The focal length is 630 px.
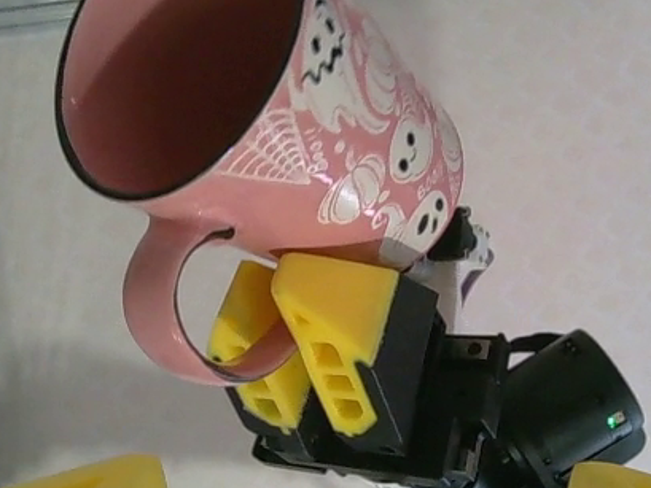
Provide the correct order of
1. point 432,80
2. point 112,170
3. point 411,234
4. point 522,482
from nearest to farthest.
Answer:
point 112,170 < point 411,234 < point 522,482 < point 432,80

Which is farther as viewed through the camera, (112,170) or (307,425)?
(307,425)

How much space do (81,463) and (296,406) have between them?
61.1 cm

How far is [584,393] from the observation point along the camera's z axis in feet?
0.902

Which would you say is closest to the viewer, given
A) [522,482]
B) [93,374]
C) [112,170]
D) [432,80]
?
[112,170]

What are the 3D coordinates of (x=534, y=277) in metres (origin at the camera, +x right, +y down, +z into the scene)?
(0.266, 0.043, 0.778)

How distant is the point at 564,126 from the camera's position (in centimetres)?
81.0

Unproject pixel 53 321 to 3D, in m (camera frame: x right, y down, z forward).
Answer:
(-0.322, 0.093, 0.750)

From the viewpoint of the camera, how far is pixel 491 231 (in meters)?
0.786

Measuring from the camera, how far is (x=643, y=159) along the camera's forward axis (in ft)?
2.650

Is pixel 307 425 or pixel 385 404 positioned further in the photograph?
pixel 307 425

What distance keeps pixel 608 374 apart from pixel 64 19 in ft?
2.516

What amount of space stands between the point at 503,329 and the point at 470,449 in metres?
0.582

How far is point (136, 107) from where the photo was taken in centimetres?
20.6

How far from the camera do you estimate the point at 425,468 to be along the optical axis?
20.9 cm

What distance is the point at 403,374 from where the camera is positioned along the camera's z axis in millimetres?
205

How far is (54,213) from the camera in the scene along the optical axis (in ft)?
2.530

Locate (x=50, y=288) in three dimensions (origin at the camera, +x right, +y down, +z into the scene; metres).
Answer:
(-0.327, 0.054, 0.756)

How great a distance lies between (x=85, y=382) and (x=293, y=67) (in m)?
0.685

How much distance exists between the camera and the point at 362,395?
0.195m

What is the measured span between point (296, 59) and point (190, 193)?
0.041 meters

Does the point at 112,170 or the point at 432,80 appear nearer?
the point at 112,170

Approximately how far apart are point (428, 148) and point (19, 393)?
2.261 feet
